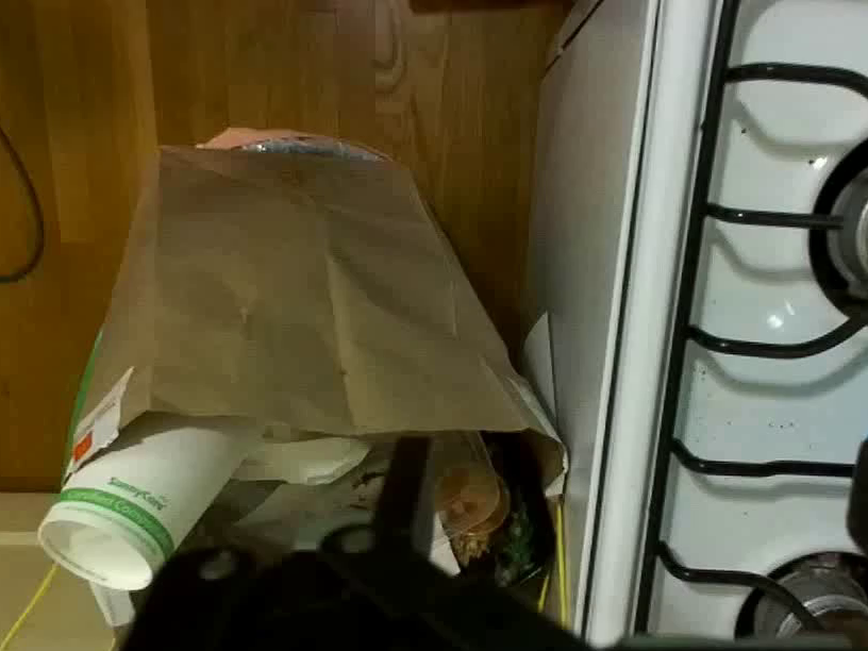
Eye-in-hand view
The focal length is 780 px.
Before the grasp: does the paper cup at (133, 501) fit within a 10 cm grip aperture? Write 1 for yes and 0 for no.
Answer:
1
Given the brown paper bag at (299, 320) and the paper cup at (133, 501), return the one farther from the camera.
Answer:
the brown paper bag
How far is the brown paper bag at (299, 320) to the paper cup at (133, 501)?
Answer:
approximately 152 mm
